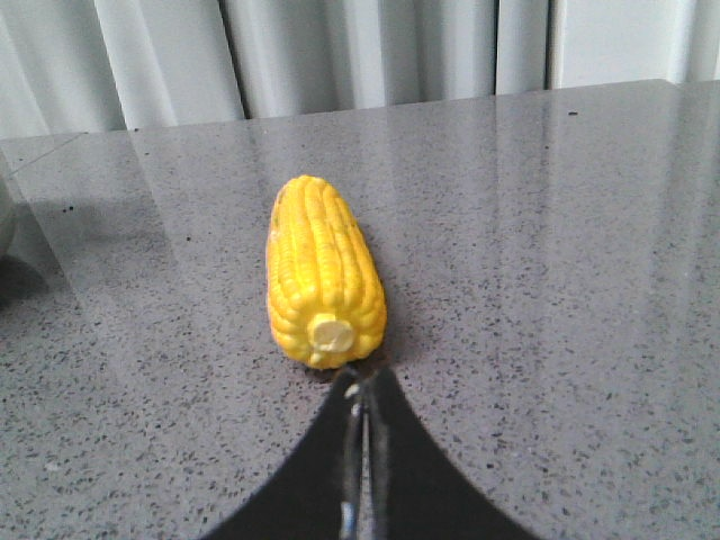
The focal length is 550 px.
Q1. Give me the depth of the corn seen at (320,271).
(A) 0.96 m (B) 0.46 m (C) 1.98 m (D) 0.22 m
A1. D

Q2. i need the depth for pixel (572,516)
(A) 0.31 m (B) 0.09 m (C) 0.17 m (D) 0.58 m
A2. C

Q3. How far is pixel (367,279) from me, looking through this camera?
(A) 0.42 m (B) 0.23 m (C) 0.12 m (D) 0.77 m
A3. B

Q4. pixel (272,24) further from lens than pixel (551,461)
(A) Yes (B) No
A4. A

